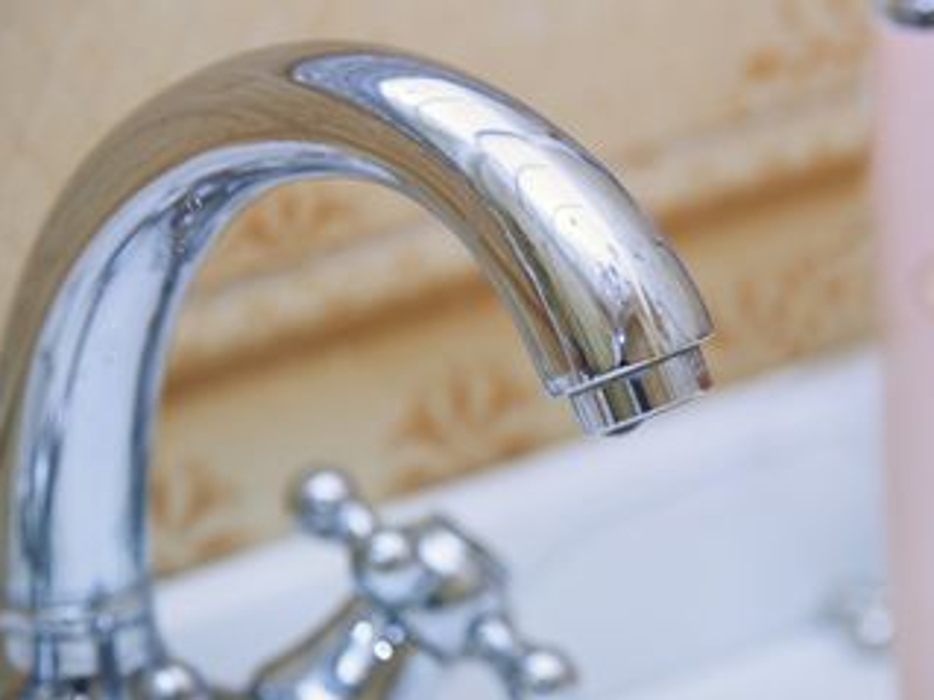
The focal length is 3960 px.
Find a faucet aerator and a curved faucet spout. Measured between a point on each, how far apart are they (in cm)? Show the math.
Faucet aerator: pixel (639, 393), depth ≈ 65.5 cm
Curved faucet spout: pixel (165, 232), depth ≈ 71.8 cm
Difference in the image plane ≈ 9.2 cm
Depth difference = 71.8 - 65.5 = 6.3 cm
Total distance = √(difference in the image plane² + depth difference²) = √(9.2² + 6.3²) = 11.2 cm
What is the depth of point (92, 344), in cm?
72.9
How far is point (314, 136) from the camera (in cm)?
68.8
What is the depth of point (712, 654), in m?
0.929
